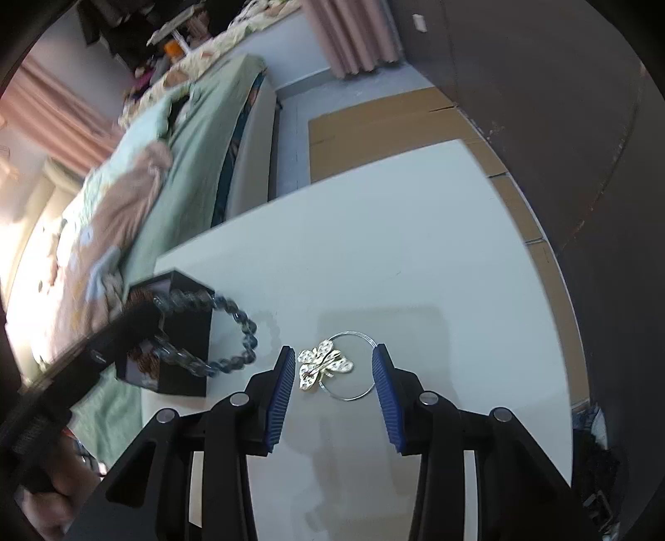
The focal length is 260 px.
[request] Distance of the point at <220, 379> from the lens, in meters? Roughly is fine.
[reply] Approximately 0.21 m.
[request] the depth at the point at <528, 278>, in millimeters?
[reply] Approximately 142 mm.
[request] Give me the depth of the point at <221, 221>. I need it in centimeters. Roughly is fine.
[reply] Approximately 56 cm.
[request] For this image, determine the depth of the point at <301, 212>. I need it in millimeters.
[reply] Approximately 246 mm.
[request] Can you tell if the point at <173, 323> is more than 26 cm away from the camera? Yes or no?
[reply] No.
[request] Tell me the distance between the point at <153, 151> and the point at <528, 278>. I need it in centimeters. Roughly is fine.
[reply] Approximately 76 cm.
